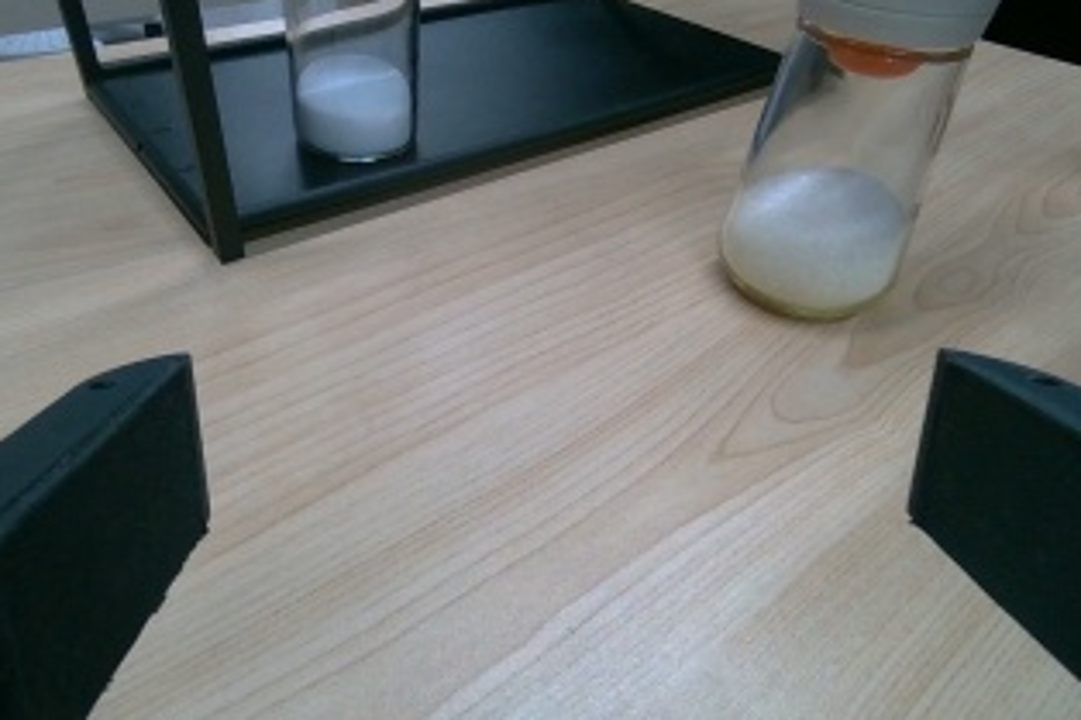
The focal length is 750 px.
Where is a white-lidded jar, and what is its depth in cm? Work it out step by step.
Pixel: (834, 180)
Endpoints: (779, 65), (945, 132)
Apparent size = √((945 − 779)² + (132 − 65)²) = 179 px
Actual size ≈ 6.0 cm
Distance from the camera = focal length × actual size / apparent size = 750 × 6.0 / 179 = 25.1 cm
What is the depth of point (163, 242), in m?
0.31
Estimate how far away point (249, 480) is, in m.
0.21
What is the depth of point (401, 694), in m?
0.17
